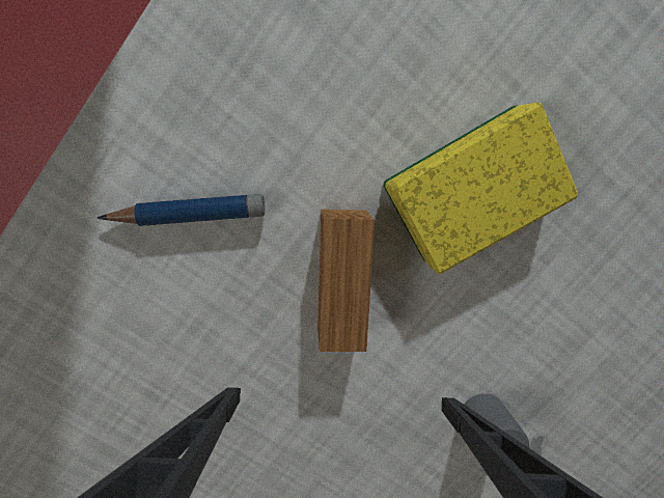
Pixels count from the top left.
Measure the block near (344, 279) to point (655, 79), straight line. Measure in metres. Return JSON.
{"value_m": 0.209}

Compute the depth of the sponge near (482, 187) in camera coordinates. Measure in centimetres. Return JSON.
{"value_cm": 22.3}

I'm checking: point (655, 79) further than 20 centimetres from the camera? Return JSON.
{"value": true}

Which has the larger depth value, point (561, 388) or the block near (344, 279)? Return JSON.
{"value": "point (561, 388)"}

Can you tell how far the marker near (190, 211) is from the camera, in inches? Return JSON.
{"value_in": 9.1}

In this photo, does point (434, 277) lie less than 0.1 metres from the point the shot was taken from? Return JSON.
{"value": false}

